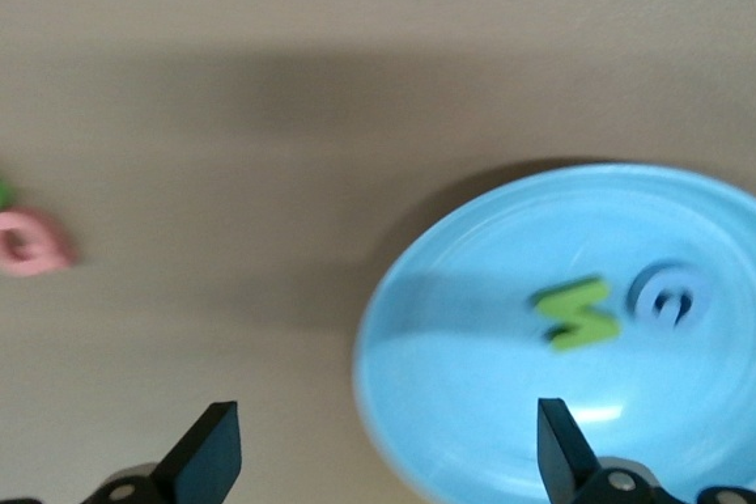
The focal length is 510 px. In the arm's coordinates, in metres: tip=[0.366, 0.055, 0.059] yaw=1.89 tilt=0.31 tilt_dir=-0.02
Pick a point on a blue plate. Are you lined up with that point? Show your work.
Blue plate: at (701, 378)
Going straight down, the gripper lands at: (408, 308)
Gap right in the picture ≈ 0.132 m
Gap up in the picture ≈ -0.037 m
Picture right, in the arm's axes = (cos(yaw), sin(yaw)) = (cos(1.89), sin(1.89)) = (-0.314, 0.949)
Picture up, in the arm's axes = (-sin(yaw), cos(yaw)) = (-0.949, -0.314)
Move = gap right · picture right + gap up · picture up = 0.132 · (-0.314, 0.949) + (-0.037) · (-0.949, -0.314) = (-0.006, 0.137) m
Goal = tip + move = (0.366, 0.055) + (-0.006, 0.137) = (0.360, 0.192) m
Length of the move = √((-0.006)² + 0.137²) = 0.137 m
Lined up (within 0.02 m)? 0.137 ≥ 0.02, so no
